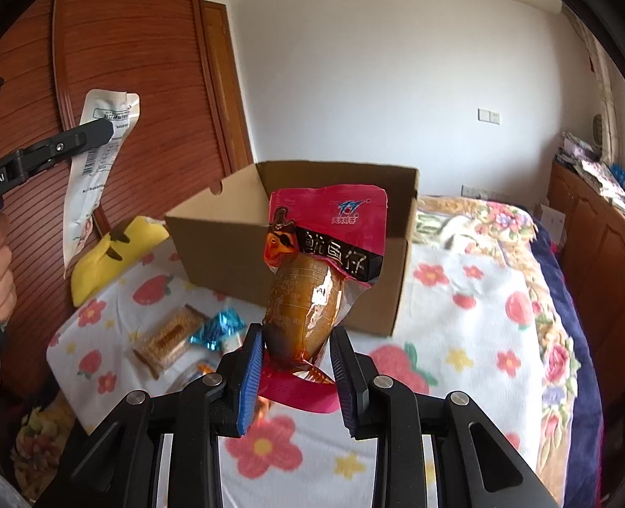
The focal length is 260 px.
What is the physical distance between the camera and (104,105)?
0.324 feet

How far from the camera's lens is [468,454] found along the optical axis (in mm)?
40

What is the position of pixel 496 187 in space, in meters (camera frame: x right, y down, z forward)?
(1.394, -0.513, 1.545)

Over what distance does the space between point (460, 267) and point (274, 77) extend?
6.748ft

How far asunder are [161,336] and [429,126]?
6.306ft

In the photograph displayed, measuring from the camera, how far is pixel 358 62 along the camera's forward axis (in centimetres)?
145.1

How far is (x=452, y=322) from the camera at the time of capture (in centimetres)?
26.6

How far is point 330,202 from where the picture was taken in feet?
0.335

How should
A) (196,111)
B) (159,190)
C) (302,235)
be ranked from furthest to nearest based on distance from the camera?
(196,111)
(159,190)
(302,235)

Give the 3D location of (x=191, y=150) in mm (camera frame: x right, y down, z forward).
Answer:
(-507, -449, 955)

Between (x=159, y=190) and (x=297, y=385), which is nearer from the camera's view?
(x=297, y=385)

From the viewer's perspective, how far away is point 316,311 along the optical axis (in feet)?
0.288

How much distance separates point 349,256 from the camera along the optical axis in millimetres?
95

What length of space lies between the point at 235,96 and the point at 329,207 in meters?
2.237

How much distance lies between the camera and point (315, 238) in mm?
101

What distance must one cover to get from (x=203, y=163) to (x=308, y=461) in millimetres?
1147

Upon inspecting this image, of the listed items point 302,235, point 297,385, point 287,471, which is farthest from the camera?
point 287,471

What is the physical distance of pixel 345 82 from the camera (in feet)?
5.196

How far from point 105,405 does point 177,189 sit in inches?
35.81

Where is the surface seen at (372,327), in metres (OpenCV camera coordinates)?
(0.064, 0.077, 0.262)

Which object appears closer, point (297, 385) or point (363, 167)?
point (297, 385)

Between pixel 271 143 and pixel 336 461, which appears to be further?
pixel 271 143

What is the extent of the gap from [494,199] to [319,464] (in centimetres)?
209.9
